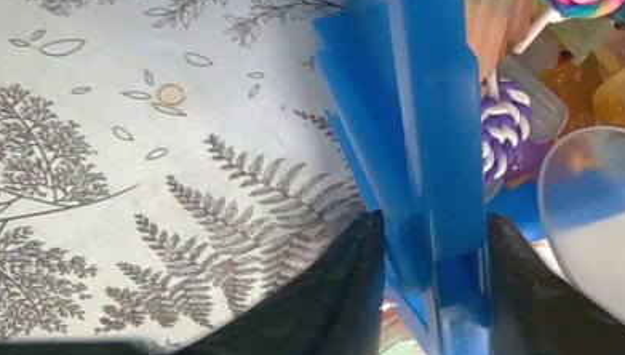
nearer the camera? the spot at pixel (496,26) or the spot at pixel (64,66)
spot at pixel (496,26)
nearer the camera? the spot at pixel (473,175) or the spot at pixel (558,107)
spot at pixel (473,175)
nearer the camera? the spot at pixel (285,261) or the spot at pixel (211,8)
spot at pixel (211,8)
